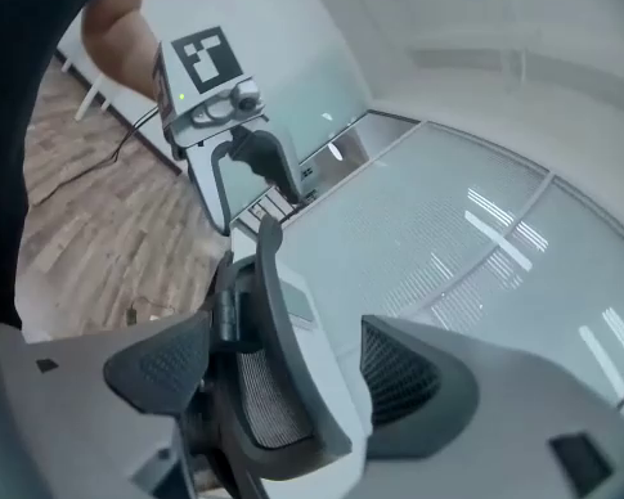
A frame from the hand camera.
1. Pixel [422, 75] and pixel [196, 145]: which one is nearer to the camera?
pixel [196, 145]
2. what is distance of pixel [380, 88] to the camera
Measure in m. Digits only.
1.98
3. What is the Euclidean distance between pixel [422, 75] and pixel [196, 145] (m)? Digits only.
3.01
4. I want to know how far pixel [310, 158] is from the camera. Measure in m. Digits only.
2.26
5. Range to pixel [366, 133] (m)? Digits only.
2.04
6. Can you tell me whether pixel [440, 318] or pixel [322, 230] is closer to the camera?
pixel [440, 318]
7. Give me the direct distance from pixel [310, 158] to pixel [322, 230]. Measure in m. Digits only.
1.28
